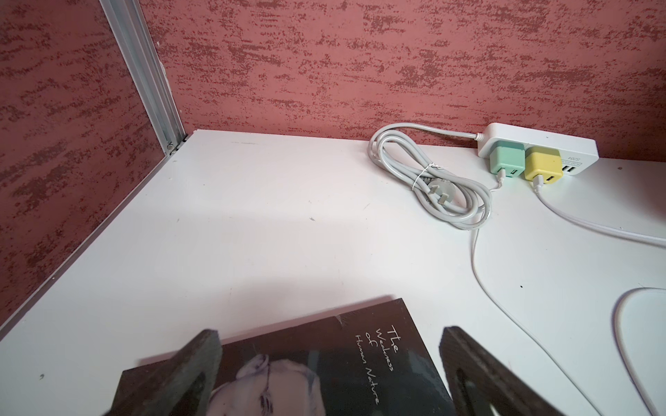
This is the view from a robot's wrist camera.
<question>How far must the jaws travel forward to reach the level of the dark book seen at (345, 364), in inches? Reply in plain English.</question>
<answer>Ignoring sideways offset, the dark book seen at (345, 364) is ahead of the fingertips along the tool axis by 1.5 inches.</answer>
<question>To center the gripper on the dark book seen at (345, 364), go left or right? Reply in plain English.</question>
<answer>Relative to the end effector, the dark book seen at (345, 364) falls on the right.</answer>
